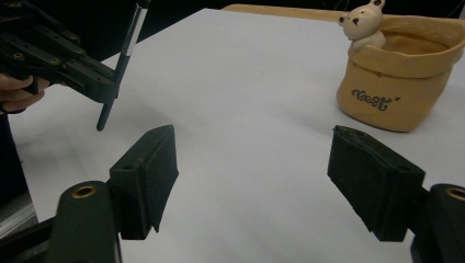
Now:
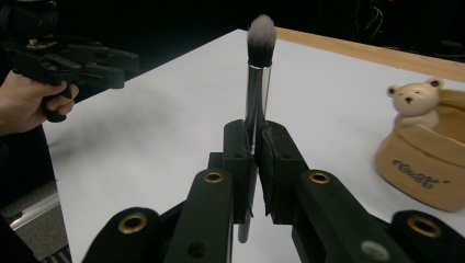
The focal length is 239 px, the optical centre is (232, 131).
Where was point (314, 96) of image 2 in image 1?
[279, 56]
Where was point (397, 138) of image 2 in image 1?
[352, 67]
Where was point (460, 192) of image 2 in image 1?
[410, 108]
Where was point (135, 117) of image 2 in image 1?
hidden
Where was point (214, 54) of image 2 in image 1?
[181, 31]
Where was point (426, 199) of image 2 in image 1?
[383, 124]
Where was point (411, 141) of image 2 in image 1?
[363, 65]
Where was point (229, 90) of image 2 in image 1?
[197, 60]
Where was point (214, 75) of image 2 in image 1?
[181, 49]
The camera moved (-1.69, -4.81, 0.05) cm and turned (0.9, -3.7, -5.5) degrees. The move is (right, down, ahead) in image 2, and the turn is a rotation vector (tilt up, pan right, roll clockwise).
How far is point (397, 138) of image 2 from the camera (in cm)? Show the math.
Match in image 1: (352, 67)
Lens distortion: small
Without the rotation = (352, 67) rotated by (-0.9, 3.7, 5.5) degrees = (377, 82)
Parallax in y = 82 − 138 = -56 px
Pixels from centre = 82 − 131 = -49 px
Depth = (focal length × move down − pixels from centre × move ahead) / parallax = (239 × (-4.81) − (-49) × 0.05) / (-56) = (-1149.59 − (-2.45)) / (-56) = -1147.14 / (-56) = 20.5 cm
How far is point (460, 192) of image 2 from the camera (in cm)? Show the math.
Match in image 1: (410, 108)
Lens distortion: small
Without the rotation = (410, 108) rotated by (-0.9, 3.7, 5.5) degrees = (436, 129)
Parallax in y = 129 − 192 = -63 px
Pixels from centre = 129 − 131 = -2 px
Depth = (focal length × move down − pixels from centre × move ahead) / parallax = (239 × (-4.81) − (-2) × 0.05) / (-63) = (-1149.59 − (-0.1)) / (-63) = -1149.49 / (-63) = 18.2 cm
